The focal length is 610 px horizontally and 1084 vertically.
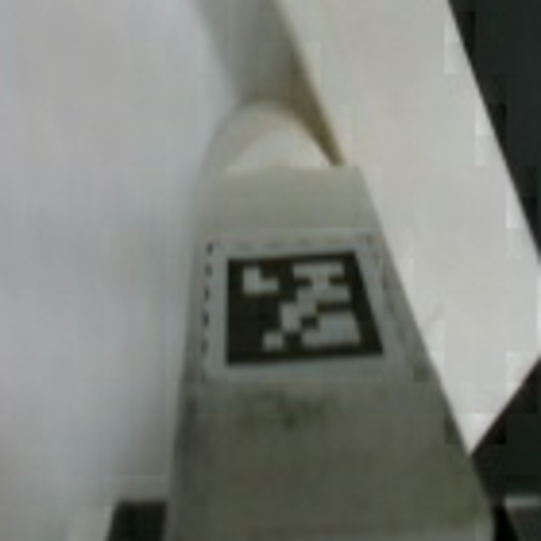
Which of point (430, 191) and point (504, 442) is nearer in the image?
point (430, 191)

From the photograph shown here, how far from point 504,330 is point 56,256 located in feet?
0.345

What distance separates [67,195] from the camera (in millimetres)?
146

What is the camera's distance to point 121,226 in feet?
0.489

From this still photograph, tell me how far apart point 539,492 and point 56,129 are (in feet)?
0.471

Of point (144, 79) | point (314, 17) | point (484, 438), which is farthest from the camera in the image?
point (484, 438)

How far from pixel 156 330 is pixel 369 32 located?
2.69 inches

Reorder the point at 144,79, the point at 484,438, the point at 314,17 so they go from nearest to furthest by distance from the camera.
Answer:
the point at 314,17 → the point at 144,79 → the point at 484,438

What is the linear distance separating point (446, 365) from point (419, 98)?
0.034m

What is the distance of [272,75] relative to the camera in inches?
5.80

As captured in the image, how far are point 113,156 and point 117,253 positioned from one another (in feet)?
0.045

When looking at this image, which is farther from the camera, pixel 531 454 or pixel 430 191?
pixel 531 454

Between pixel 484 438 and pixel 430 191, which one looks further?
pixel 484 438

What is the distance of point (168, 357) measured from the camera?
0.513 ft

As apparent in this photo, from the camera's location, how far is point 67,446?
6.19 inches

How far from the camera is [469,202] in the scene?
131 millimetres

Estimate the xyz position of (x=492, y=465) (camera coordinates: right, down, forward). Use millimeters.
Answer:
(63, 31, 176)

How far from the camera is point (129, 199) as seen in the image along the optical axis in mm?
148

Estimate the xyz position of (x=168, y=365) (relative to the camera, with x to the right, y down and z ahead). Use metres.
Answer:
(-0.026, 0.014, 0.157)

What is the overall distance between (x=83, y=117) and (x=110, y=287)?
0.080ft

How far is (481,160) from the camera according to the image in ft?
0.427

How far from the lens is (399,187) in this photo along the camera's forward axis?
129mm

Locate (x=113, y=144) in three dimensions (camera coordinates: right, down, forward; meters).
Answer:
(-0.038, -0.017, 0.146)
